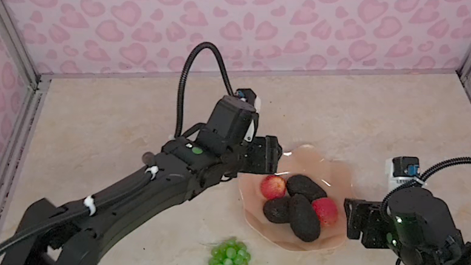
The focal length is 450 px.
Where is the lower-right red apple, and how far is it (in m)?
(327, 212), 0.900 m
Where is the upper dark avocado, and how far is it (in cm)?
(276, 210), 91.6 cm
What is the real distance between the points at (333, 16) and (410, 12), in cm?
18.9
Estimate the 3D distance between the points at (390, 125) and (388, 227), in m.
0.495
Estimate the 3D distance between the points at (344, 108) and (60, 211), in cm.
83.1
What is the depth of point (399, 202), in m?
0.595
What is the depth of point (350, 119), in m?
1.140
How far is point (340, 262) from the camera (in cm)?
90.2
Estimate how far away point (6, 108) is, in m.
1.160
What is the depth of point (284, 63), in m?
1.243
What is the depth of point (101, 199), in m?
0.519
